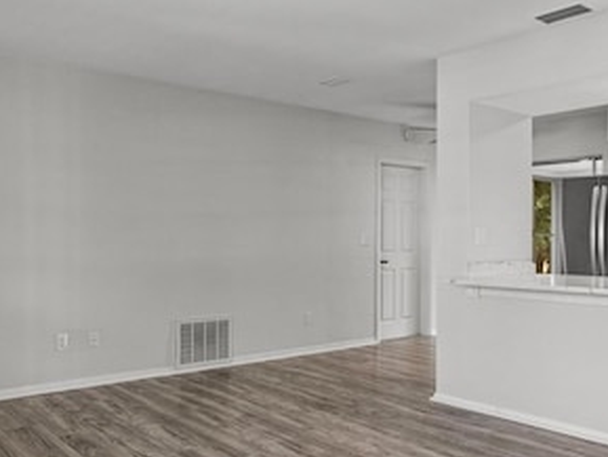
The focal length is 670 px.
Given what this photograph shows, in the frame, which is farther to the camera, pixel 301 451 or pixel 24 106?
pixel 24 106

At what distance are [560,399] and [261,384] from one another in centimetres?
235

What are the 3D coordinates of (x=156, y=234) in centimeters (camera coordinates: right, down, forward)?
(-127, 6, 575)

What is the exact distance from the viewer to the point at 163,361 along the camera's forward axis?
5768 millimetres

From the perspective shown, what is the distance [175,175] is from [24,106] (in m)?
1.36

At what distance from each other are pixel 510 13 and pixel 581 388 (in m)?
2.27

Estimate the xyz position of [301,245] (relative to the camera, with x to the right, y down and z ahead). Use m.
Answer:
(-0.02, 0.18, 6.81)

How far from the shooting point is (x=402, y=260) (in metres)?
7.90

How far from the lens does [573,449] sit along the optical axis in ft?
12.3

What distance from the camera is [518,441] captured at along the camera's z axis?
12.7ft

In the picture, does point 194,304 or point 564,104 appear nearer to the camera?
point 564,104

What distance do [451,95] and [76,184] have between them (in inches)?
116

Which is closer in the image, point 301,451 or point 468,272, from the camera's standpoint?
point 301,451

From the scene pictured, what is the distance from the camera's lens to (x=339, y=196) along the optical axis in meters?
7.15

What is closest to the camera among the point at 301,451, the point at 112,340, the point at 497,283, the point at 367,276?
the point at 301,451

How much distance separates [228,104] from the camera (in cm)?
625

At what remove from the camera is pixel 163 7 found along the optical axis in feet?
13.0

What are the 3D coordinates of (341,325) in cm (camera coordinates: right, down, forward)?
(41, 105, 715)

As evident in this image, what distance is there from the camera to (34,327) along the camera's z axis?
16.5 ft

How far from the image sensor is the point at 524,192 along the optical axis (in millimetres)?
5135

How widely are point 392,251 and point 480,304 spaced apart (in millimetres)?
3195

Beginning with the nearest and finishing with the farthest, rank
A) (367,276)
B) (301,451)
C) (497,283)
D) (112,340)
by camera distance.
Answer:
(301,451), (497,283), (112,340), (367,276)

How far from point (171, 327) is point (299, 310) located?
4.82 ft
